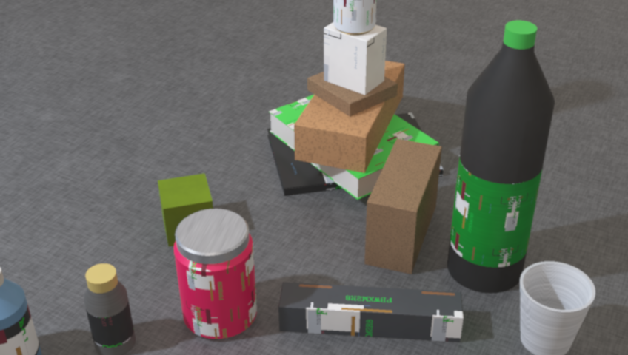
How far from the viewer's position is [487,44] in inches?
57.35

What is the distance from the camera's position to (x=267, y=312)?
936 millimetres

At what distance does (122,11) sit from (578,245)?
0.96m

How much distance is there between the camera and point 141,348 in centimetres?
89.4

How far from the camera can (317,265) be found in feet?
3.28

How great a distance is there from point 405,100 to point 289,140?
0.23 metres

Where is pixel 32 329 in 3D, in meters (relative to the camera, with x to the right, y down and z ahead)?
(-0.286, 0.155, 0.857)

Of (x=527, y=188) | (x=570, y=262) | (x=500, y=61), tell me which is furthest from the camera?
(x=570, y=262)

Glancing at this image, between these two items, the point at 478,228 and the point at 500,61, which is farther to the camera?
the point at 478,228

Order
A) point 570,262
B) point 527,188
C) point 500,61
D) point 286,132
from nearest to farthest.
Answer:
point 500,61 < point 527,188 < point 570,262 < point 286,132

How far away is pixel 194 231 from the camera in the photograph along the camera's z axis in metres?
0.86

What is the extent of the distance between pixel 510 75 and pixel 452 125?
43.1 centimetres

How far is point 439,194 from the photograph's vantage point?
1109 mm

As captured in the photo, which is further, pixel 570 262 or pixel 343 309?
pixel 570 262

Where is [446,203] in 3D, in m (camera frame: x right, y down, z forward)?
(0.173, 0.034, 1.094)

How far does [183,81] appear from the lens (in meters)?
1.36

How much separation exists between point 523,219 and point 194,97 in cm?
60.9

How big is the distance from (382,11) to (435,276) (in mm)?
726

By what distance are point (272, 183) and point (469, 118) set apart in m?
0.35

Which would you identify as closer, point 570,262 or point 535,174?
point 535,174

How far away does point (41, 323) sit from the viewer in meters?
0.92

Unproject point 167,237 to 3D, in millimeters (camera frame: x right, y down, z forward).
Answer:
(-177, 73, 1019)

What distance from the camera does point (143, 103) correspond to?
1.30 metres
